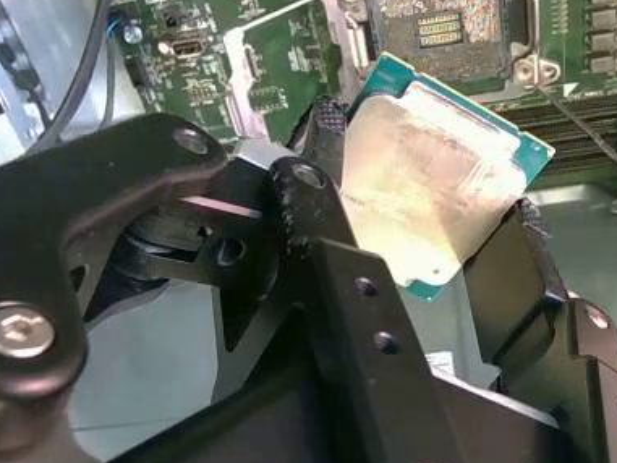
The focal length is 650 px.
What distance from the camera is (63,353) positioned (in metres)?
0.07

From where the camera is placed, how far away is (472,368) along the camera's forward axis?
24.0cm

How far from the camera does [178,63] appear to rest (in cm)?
30.0

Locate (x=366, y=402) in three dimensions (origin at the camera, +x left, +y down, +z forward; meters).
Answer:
(-0.006, 0.018, 0.069)

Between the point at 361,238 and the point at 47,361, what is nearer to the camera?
the point at 47,361

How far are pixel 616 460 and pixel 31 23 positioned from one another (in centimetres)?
31.1

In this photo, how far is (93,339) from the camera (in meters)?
0.31

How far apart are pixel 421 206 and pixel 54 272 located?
0.281 ft

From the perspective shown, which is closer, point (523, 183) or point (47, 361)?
point (47, 361)

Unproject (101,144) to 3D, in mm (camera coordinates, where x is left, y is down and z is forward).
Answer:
(29, -12, 95)

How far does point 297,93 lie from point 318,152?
18.0 centimetres

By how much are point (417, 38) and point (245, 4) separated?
0.07m

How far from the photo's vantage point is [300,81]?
0.30 metres

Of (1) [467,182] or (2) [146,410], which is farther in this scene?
(2) [146,410]

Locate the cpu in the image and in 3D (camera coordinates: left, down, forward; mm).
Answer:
[426,185], at (-25, -10, 137)

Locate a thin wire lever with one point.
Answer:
[599, 140]

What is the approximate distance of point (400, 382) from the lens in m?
0.07

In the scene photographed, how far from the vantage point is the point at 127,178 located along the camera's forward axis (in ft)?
0.30

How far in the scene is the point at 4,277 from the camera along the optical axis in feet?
0.23
